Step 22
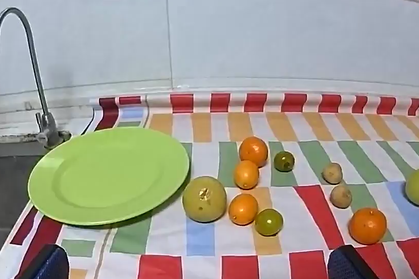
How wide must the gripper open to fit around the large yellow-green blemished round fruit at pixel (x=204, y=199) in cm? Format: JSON {"estimate_cm": 4.7}
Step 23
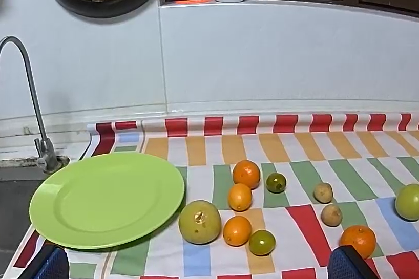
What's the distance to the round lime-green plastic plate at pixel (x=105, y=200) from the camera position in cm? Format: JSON {"estimate_cm": 42.9}
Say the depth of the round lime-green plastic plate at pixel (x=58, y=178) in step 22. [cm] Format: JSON {"estimate_cm": 40.8}
